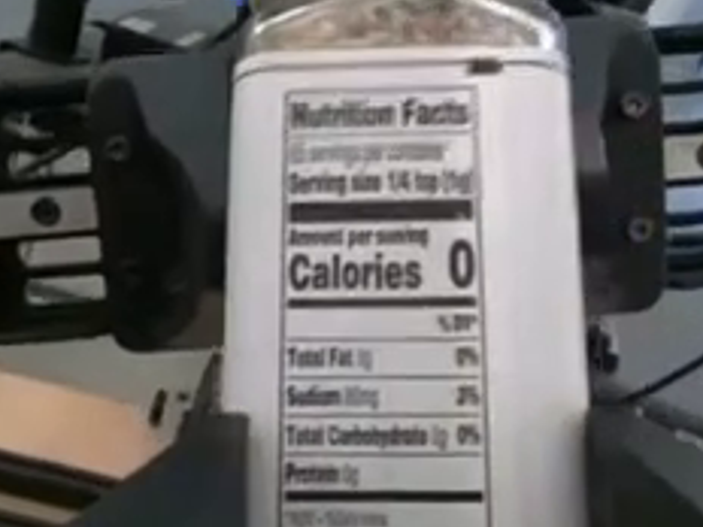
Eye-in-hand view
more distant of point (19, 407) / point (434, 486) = point (19, 407)
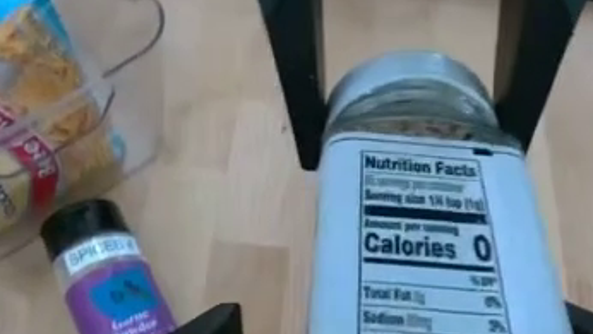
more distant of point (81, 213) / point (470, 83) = point (81, 213)
